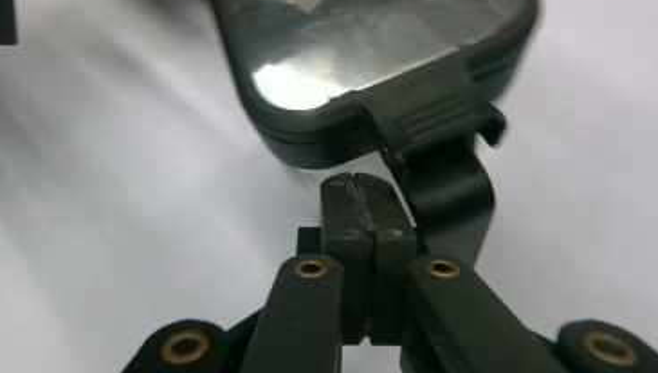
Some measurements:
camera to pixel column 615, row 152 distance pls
Around 16 centimetres.

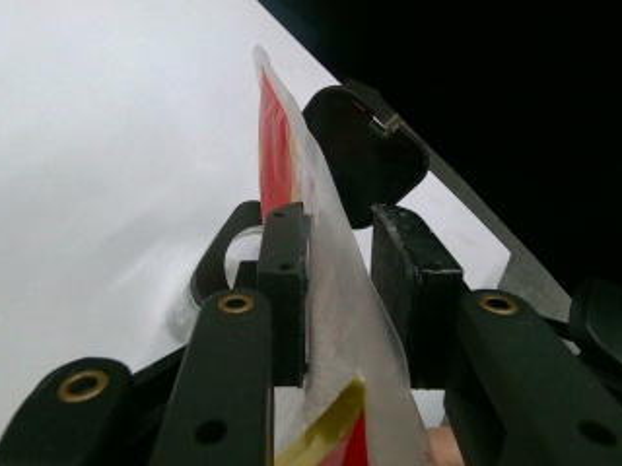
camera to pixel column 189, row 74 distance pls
Around 37 centimetres.

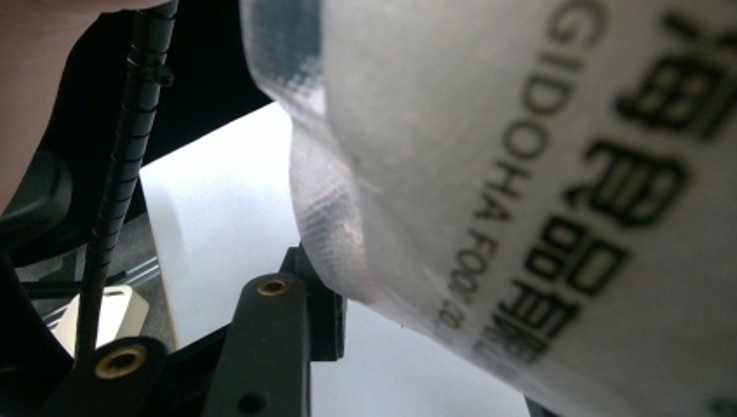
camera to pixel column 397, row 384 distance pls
Around 20 centimetres.

